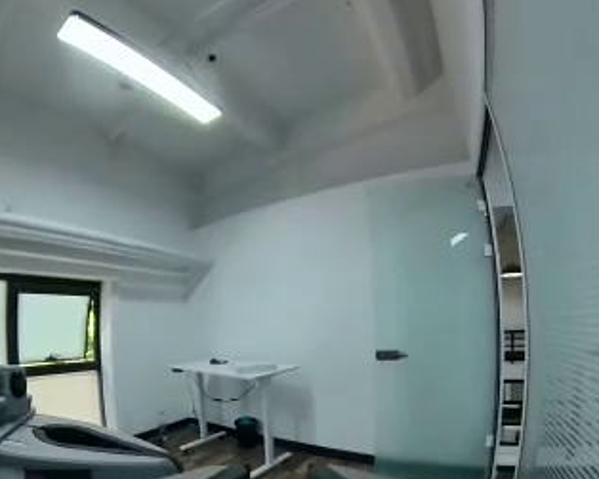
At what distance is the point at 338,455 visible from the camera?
2014mm

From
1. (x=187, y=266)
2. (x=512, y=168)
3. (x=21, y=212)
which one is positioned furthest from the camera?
(x=187, y=266)

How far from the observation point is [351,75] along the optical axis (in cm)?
265.0

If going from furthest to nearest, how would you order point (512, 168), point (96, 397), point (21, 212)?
point (96, 397) → point (21, 212) → point (512, 168)

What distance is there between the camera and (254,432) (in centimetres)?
242.6

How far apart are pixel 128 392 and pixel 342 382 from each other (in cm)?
217.5

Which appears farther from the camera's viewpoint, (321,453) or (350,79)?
(350,79)

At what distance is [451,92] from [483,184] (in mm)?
983

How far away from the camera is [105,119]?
257.0 cm

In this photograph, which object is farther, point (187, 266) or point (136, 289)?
point (187, 266)

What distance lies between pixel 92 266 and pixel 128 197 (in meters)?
0.81

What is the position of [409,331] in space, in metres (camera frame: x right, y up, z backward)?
(0.824, -0.644, -2.008)

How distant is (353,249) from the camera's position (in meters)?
2.42

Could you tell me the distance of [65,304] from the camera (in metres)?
2.37

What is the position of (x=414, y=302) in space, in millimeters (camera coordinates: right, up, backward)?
(859, -434, -2046)

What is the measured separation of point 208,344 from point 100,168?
2.19 m

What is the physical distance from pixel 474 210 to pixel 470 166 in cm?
37.1

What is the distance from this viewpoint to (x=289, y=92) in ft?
9.18

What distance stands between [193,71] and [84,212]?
158.4 cm

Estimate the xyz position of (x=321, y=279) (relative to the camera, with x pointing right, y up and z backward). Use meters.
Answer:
(0.191, -0.339, -2.495)

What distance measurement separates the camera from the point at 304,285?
256.5 centimetres

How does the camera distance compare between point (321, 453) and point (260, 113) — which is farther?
point (260, 113)

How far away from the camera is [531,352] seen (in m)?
0.96
